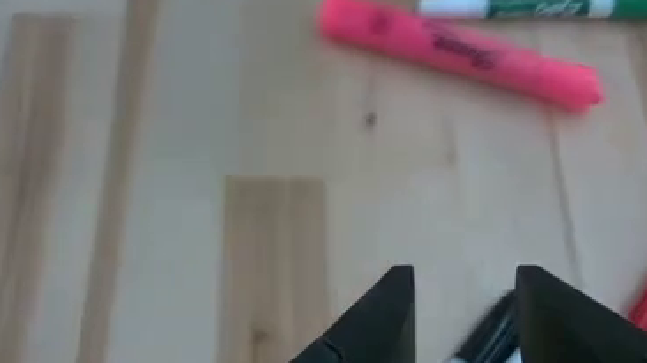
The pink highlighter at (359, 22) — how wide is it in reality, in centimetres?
1.8 centimetres
